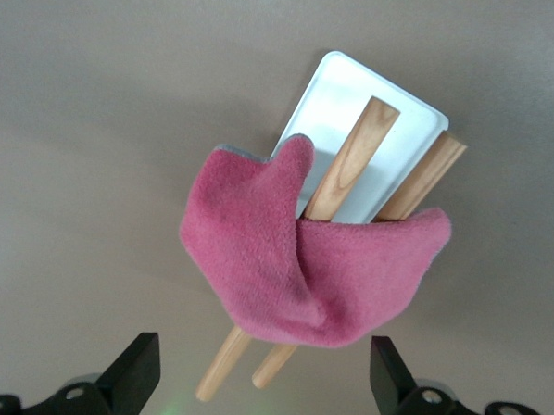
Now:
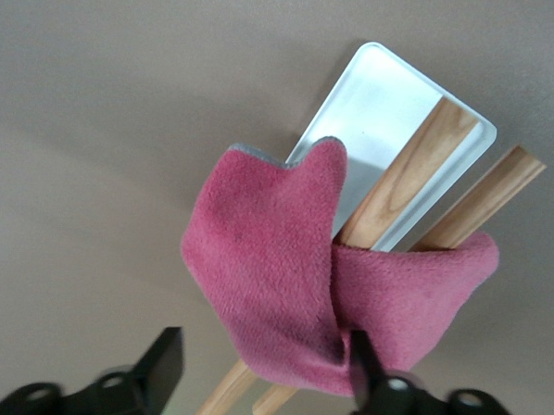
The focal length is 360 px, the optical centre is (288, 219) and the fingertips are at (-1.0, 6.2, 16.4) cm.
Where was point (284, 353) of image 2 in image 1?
[265, 310]
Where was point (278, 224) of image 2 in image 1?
[254, 205]
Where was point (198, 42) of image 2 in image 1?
[187, 59]
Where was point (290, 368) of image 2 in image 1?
[271, 322]
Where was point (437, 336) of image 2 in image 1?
[405, 299]
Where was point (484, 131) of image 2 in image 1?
[438, 120]
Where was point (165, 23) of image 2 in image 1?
[157, 45]
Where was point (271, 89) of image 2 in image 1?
[252, 96]
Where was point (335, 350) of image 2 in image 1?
[305, 304]
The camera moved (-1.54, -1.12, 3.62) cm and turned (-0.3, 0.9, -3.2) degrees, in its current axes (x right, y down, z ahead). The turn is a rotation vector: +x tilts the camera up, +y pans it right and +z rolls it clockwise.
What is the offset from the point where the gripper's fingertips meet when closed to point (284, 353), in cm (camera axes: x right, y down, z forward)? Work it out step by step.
Same point in image 1: (265, 310)
Lens distortion: small
With the camera's turn undone = (265, 310) rotated by (0.3, -0.9, 3.2) degrees = (254, 307)
Parallax in y = 307 - 353 = -46 px
Pixels from centre = 307 - 219 = 88 px
Depth = (focal length × move down - pixels from centre × move ahead) / parallax = (360 × (-1.12) - 88 × 3.62) / (-46) = (-403.2 - 318.56) / (-46) = -721.76 / (-46) = 15.7 cm
Right of the camera = (x - centre x) × depth / focal length = (284 - 288) × 15.7 / 360 = -0.2 cm
Down from the camera = (y - centre y) × depth / focal length = (353 - 219) × 15.7 / 360 = 5.8 cm
Offset = (right, down, depth) - fingertips = (-0.2, 5.8, 15.7) - (-1.0, 6.2, 16.4) = (0.8, -0.4, -0.7) cm
Between the fingers? yes
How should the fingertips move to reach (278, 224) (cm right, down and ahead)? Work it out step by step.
Same point in image 1: (254, 205)
Lens distortion: small
With the camera's turn undone = (254, 205) rotated by (0.3, -0.9, 3.2) degrees = (249, 201)
Parallax in x = 249 - 278 = -29 px
Pixels from centre = 249 - 288 = -39 px
Depth = (focal length × move right - pixels from centre × move ahead) / parallax = (360 × (-1.54) - (-39) × 3.62) / (-29) = (-554.4 - (-141.18)) / (-29) = -413.22 / (-29) = 14.2 cm
Right of the camera = (x - centre x) × depth / focal length = (278 - 288) × 14.2 / 360 = -0.4 cm
Down from the camera = (y - centre y) × depth / focal length = (224 - 219) × 14.2 / 360 = 0.2 cm
Offset = (right, down, depth) - fingertips = (-0.4, 0.2, 14.2) - (-1.0, 6.2, 16.4) = (0.6, -6.0, -2.2) cm
Between the fingers? no
